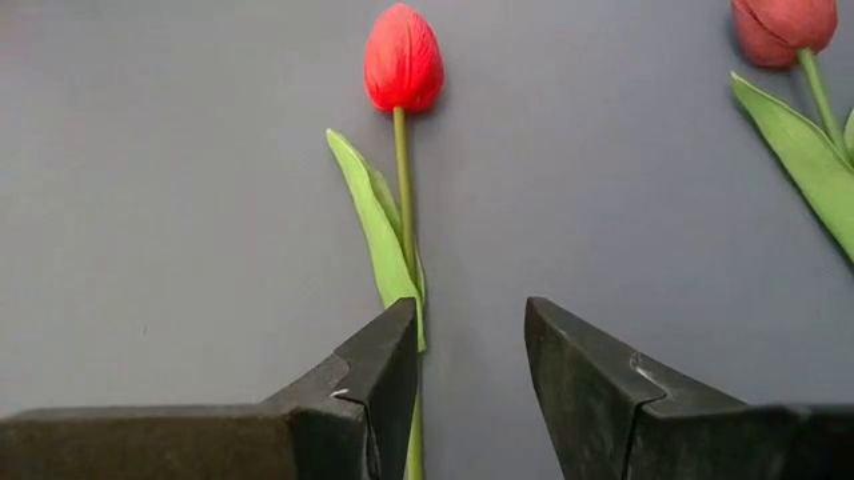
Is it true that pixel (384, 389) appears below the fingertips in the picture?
yes
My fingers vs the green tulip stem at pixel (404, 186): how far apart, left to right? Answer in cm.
2.1 centimeters left
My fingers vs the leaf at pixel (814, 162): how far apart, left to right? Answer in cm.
13.5 centimeters right
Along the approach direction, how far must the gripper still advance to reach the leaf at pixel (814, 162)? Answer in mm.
66 millimeters
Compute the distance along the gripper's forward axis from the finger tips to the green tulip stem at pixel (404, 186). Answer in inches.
2.9 inches
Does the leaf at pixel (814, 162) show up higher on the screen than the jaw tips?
yes
